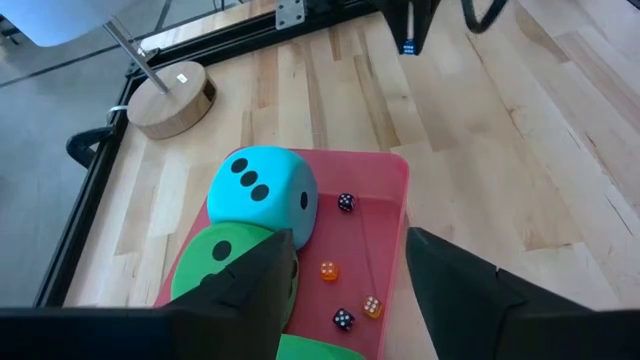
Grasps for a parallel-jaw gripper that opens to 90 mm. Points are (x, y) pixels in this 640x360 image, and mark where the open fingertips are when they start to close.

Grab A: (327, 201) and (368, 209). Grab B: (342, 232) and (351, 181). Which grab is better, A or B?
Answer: A

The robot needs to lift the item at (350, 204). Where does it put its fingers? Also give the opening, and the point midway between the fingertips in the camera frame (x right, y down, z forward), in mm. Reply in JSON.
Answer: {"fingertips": [[330, 199], [366, 208]], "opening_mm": 40, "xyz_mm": [26, 22, 338]}

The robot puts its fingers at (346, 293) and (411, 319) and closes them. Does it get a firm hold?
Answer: Yes

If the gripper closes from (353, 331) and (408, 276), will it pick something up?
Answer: No

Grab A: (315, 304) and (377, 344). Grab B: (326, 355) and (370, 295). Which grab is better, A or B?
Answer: A

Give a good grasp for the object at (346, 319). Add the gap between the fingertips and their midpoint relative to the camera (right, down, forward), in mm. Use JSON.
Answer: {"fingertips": [[329, 307], [363, 337]], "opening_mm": 38, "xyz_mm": [20, 118, 276]}

